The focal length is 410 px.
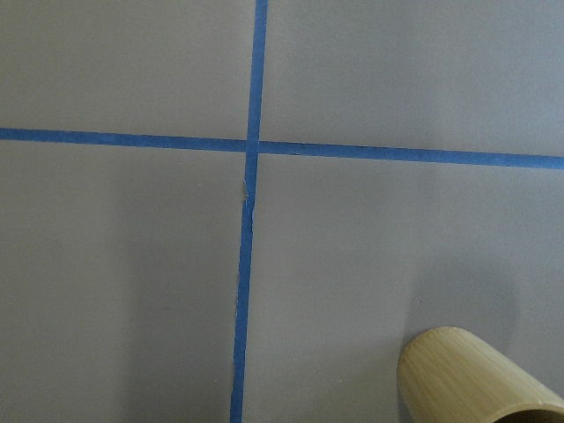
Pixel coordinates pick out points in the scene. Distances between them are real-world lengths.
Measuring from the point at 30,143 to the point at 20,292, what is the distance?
12.6 cm

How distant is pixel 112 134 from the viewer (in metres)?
0.338

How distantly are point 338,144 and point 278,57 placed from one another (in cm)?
8.7

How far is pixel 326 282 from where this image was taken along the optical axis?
13.18 inches

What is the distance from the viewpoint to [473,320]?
331mm

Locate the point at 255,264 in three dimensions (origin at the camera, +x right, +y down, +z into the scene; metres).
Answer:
(-0.023, 0.045, 0.337)

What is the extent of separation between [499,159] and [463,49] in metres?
0.094

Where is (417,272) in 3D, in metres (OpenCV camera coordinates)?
(0.109, 0.051, 0.332)

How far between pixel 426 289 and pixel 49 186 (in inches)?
12.77

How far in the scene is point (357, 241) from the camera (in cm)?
33.4

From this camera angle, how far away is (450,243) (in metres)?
0.331

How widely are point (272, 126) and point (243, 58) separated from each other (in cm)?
6.1

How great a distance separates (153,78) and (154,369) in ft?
0.795

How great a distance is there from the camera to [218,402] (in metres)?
0.339

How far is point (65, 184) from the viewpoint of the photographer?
0.341 metres

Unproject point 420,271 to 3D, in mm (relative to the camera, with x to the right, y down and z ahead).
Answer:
(112, 50, 332)

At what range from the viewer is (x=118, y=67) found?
338 millimetres

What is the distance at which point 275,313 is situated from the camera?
33.7 centimetres
